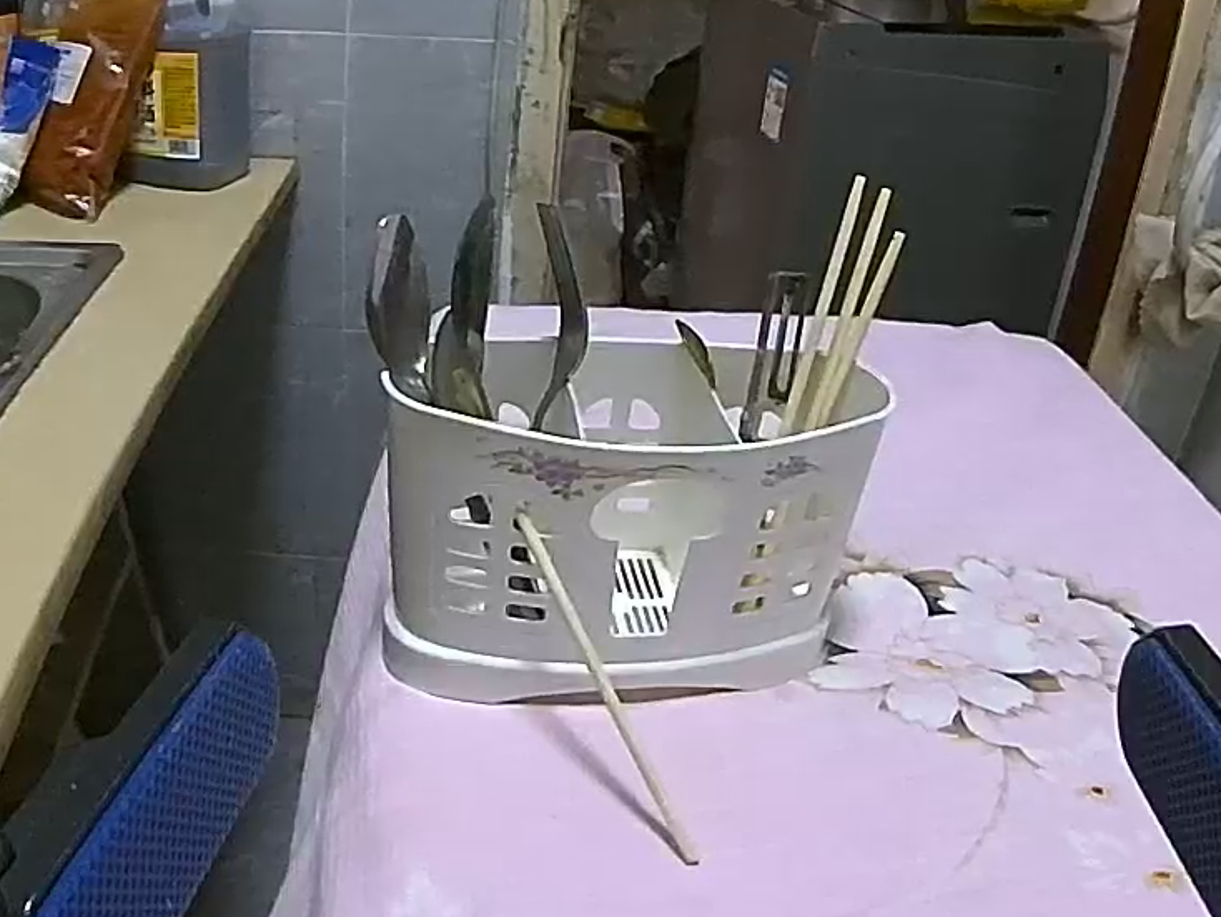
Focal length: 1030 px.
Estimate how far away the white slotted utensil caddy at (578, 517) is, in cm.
38.7
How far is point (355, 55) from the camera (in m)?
0.870
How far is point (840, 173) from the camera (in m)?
1.402
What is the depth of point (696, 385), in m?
0.393
